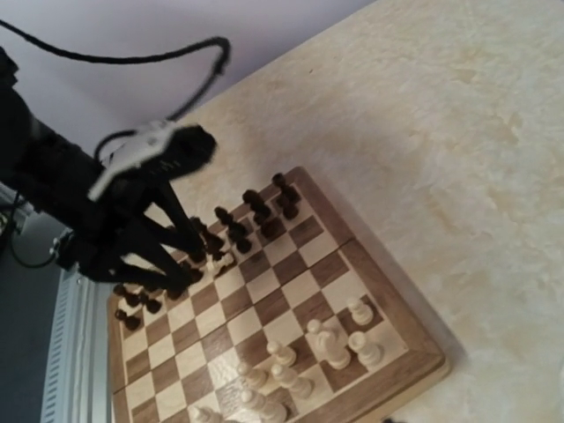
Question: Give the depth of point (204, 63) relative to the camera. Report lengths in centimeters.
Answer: 80.5

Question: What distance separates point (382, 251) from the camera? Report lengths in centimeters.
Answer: 41.0

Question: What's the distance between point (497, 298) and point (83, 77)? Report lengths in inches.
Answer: 29.8

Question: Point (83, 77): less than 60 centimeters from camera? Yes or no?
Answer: no

